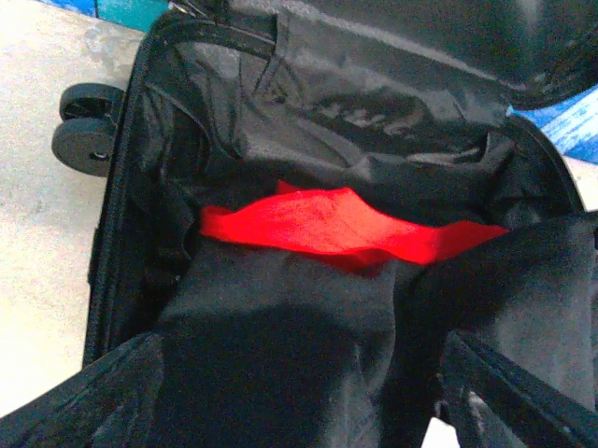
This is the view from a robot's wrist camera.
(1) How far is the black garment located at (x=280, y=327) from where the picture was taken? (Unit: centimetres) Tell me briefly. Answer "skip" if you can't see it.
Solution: Roughly 19.7 centimeters.
